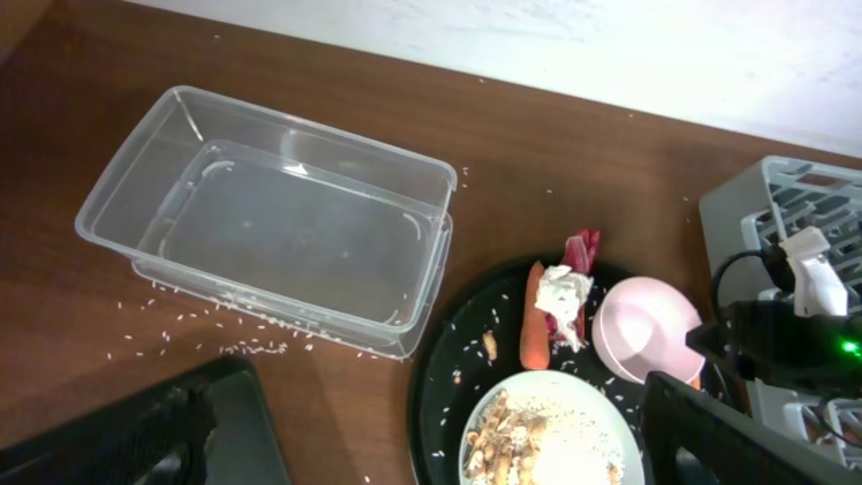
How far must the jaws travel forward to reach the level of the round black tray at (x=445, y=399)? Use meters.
around 0.26 m
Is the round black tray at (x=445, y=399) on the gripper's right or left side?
right
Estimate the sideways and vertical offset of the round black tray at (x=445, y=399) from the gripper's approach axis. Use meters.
0.01 m right and 0.27 m down
